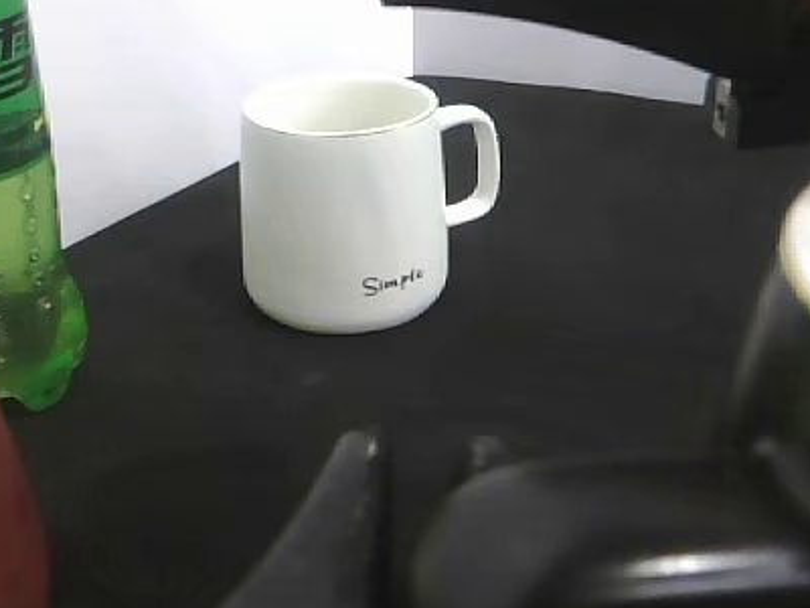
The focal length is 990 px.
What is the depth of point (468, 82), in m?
0.711
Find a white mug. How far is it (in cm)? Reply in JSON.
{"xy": [347, 199], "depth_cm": 37.6}
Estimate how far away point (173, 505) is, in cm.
30.8
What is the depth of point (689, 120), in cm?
61.6
